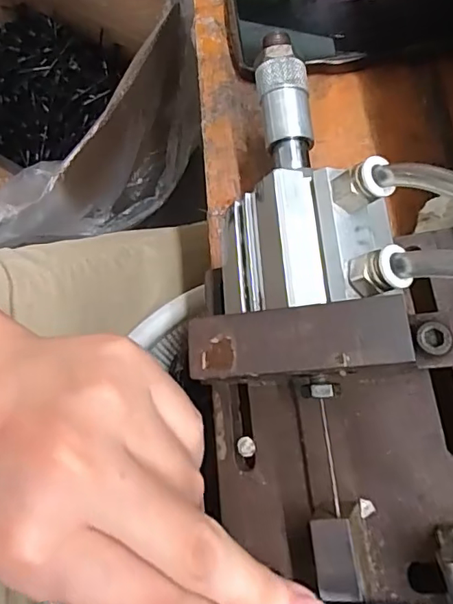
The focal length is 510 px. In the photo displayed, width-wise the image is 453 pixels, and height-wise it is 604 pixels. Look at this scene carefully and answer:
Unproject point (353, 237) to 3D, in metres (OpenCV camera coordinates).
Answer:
(0.045, -0.027, 0.182)

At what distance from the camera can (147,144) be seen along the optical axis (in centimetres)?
74.7

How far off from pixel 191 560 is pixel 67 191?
54.1cm

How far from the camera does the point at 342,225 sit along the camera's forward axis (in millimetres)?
181

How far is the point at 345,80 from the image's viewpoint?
28.9cm

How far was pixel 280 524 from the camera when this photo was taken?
0.228m

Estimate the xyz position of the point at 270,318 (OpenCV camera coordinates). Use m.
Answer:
(0.014, 0.001, 0.170)

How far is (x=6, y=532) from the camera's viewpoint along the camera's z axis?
14.5 cm

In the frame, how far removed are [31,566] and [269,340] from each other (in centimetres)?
8.5

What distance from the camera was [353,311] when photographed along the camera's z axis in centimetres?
16.1

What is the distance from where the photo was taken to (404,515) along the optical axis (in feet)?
0.706

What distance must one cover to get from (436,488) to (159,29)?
1.973 ft

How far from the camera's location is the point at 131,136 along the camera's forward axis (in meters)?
0.634

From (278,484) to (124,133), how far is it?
508 mm

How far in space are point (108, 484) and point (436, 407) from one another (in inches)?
5.16

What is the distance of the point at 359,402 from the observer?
22.5cm

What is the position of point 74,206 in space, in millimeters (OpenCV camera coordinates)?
(-202, -137, 654)
